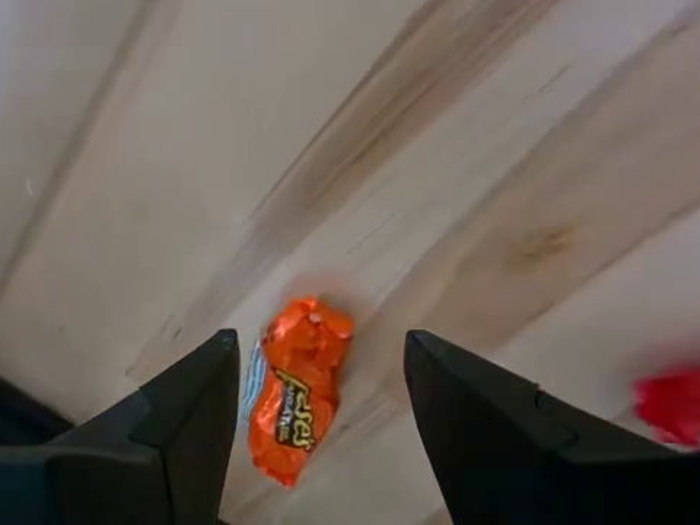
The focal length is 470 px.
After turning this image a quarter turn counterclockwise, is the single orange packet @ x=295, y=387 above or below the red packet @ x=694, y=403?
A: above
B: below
B
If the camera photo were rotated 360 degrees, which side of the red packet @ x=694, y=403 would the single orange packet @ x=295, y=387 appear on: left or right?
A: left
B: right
A
